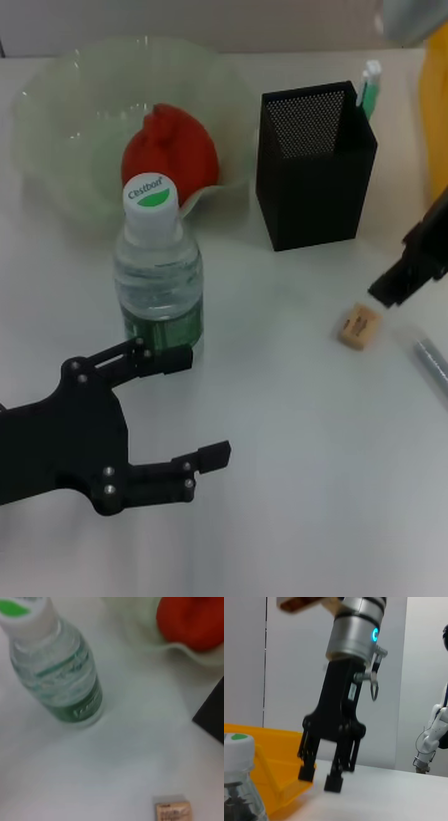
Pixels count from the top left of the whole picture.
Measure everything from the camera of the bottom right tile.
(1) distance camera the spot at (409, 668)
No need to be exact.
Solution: 252 cm, roughly.
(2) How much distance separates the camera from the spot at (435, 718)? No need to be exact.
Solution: The spot at (435, 718) sits about 196 cm away.
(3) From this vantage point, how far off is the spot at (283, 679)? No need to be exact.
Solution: Its depth is about 86 cm.
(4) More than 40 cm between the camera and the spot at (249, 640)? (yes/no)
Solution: yes
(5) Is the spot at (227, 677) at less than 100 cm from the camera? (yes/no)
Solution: yes
